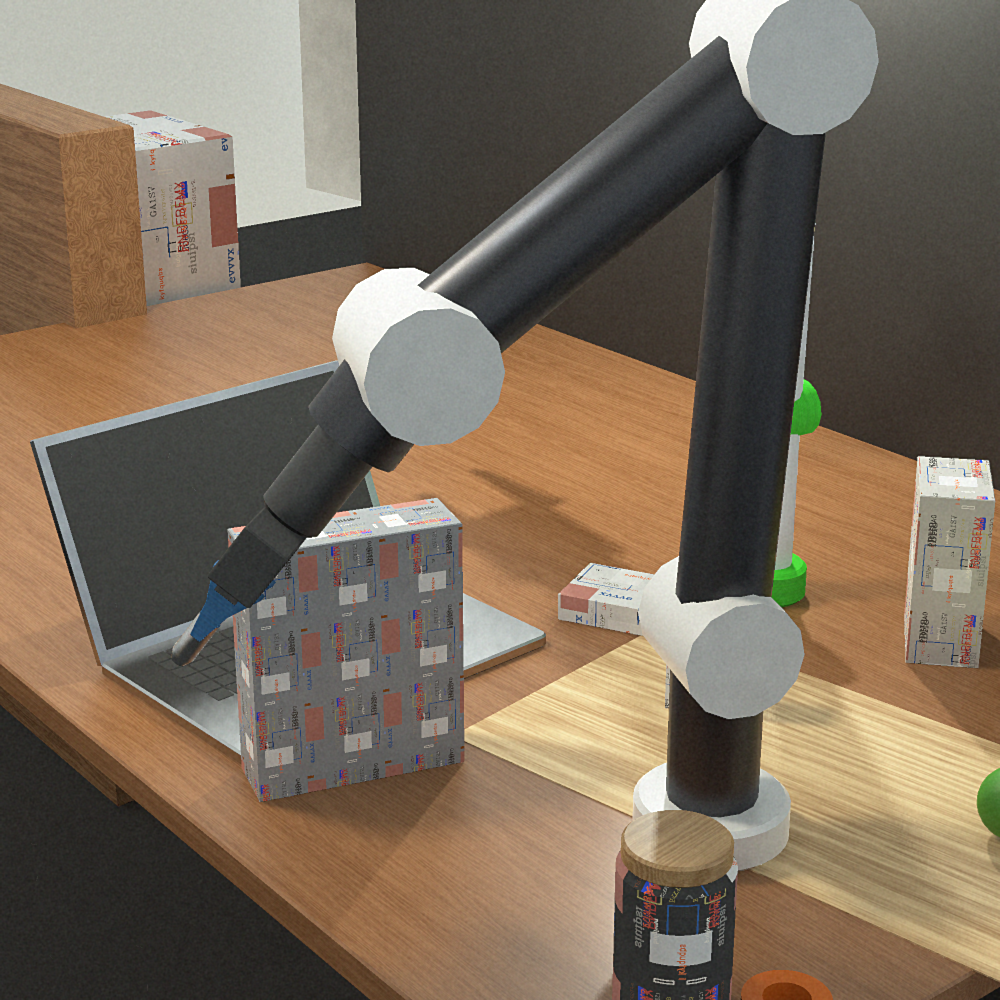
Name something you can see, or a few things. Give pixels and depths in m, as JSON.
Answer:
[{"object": "box", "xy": [355, 654], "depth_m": 1.501}]

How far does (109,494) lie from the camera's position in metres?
1.74

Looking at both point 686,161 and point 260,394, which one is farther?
point 260,394

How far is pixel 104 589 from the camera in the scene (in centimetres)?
172.4

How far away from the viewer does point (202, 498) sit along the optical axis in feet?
5.89

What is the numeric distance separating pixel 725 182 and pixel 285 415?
70.2 cm

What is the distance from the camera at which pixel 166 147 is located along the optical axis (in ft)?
9.03

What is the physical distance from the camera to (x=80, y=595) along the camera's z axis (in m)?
1.71

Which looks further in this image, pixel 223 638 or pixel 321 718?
pixel 223 638

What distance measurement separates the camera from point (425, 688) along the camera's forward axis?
153.5cm

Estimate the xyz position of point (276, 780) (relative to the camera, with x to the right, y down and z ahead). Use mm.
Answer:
(-175, 220, 1514)

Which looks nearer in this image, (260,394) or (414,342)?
(414,342)

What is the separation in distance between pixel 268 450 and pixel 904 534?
0.67 m

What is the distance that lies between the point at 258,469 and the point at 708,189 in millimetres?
804

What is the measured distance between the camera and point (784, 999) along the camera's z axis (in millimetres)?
1274

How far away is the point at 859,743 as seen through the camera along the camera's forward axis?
160.0 cm

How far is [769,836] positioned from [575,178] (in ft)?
1.69

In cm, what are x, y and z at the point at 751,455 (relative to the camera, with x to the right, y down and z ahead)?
(17.2, -3.0, 132.2)
